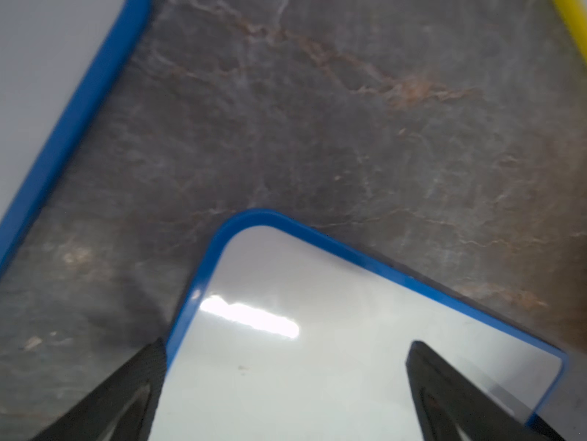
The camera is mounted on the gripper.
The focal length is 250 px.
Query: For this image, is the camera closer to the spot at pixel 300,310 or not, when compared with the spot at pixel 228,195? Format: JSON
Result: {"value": false}
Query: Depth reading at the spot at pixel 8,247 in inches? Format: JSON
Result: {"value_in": 2.9}
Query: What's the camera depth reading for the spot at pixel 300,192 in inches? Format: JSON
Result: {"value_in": 4.0}
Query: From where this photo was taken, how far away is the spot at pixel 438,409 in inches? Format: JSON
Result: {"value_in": 3.4}
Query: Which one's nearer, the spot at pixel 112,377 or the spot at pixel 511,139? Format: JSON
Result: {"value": "spot at pixel 112,377"}
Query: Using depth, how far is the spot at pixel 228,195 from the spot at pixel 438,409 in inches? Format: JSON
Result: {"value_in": 3.9}
